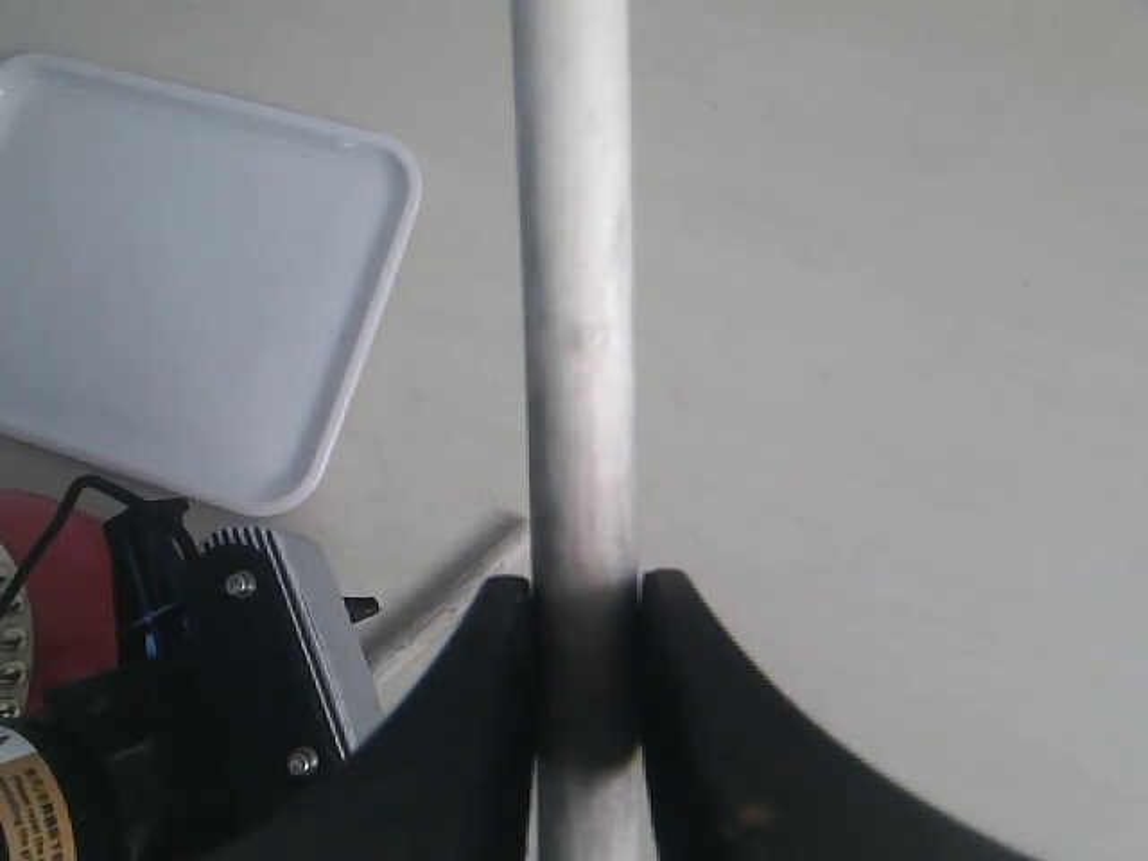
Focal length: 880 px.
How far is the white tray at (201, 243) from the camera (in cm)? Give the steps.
True size ≈ 20.0 cm
Edge pixels: (124, 472), (218, 96)
Size in pixels = √((218 − 124)² + (472 − 96)²) = 388 px
Distance from the camera = focal length × true size / size in pixels = 880 × 20.0 / 388 = 45.4 cm
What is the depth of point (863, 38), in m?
0.429
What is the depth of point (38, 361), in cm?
45.7
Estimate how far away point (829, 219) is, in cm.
41.3
